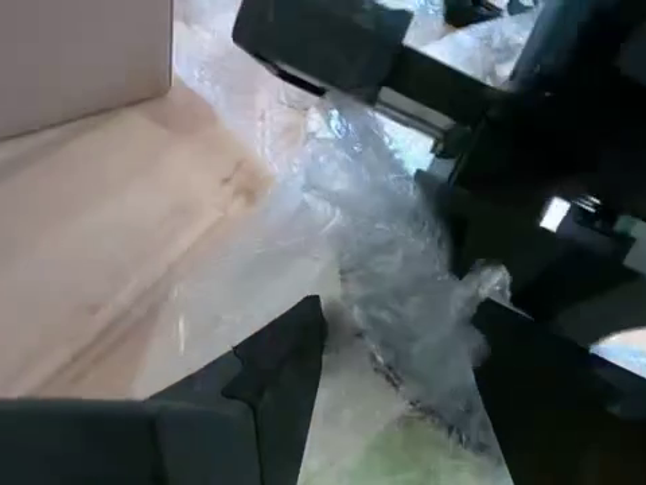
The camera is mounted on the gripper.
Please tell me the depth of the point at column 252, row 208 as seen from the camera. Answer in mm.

249

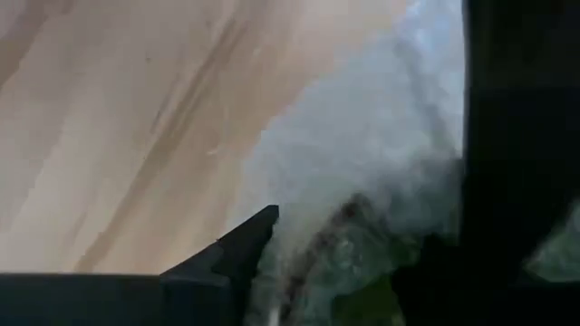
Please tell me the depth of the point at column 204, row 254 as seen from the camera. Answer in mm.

68

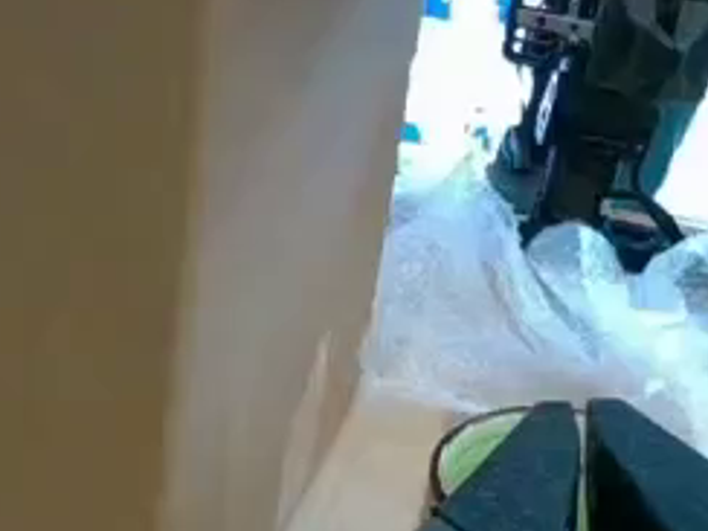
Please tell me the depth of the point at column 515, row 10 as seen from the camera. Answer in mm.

552

